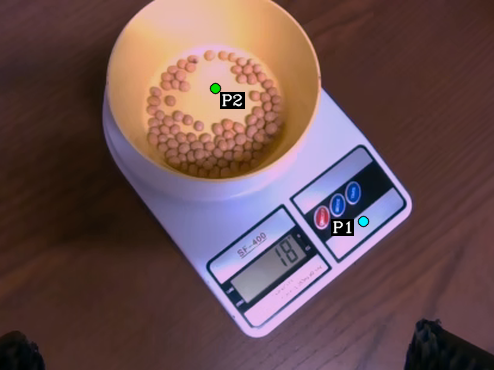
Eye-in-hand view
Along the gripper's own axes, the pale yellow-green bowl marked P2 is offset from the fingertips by 0.006 meters left, 0.034 meters up and 0.201 meters forward.
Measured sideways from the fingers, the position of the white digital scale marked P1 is 0.098 meters right.
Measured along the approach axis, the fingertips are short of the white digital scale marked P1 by 0.172 meters.
